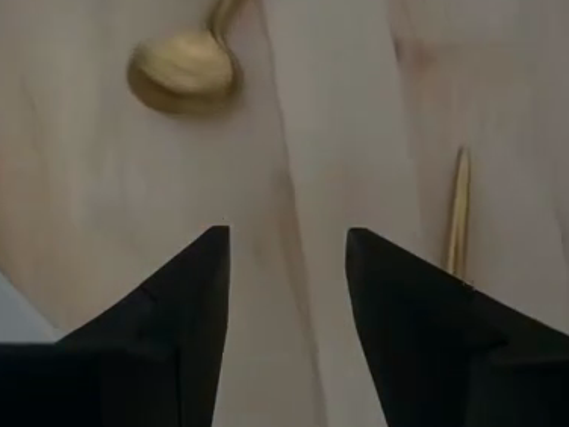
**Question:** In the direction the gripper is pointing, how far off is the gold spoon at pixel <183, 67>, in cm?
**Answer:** 8.3cm

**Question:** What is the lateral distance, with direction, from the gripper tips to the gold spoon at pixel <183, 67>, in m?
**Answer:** left: 0.034m

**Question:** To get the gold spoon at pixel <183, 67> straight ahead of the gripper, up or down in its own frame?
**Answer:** up

